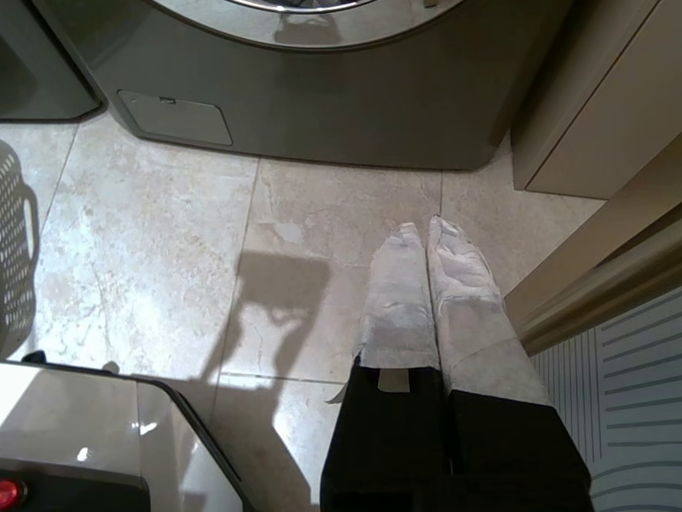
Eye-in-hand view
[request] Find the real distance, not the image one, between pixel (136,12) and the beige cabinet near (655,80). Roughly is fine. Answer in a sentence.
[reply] That's roughly 0.64 m.
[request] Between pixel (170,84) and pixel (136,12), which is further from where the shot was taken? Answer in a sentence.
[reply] My answer is pixel (170,84).
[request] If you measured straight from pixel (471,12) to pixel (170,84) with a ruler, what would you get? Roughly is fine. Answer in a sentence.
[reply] The distance is about 0.44 m.
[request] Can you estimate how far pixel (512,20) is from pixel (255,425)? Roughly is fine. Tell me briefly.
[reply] 0.64 m or so.
